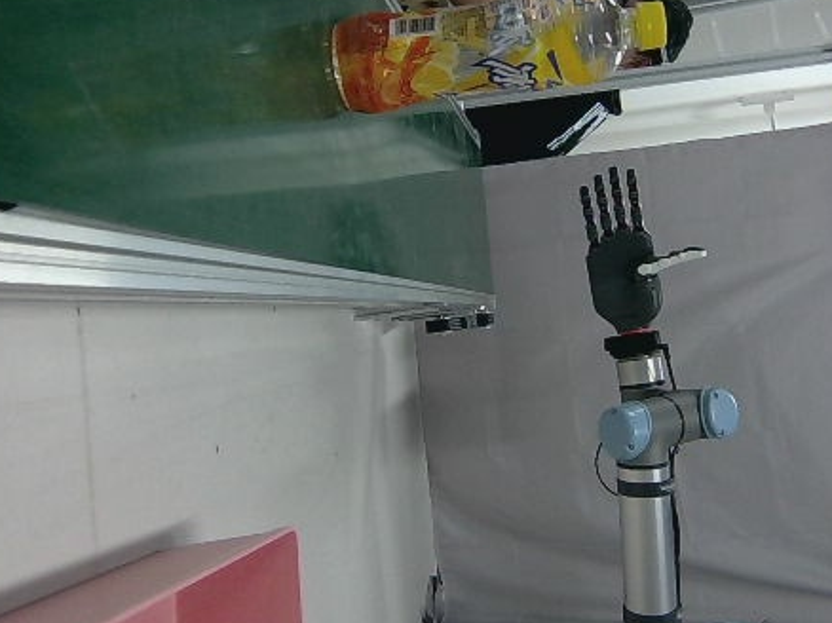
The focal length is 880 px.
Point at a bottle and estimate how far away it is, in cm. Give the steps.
Pixel: (563, 35)
Edge pixels: (493, 2), (505, 87)
Apparent size = sqrt((505 - 493)^2 + (87 - 2)^2) = 86 px
Physical size ≈ 5.6 cm
Distance from the camera = focal length * physical size / apparent size = 880 * 5.6 / 86 = 57.3 cm
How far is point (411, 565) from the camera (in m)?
1.51
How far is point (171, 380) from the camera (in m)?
0.73
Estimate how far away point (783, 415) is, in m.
1.68
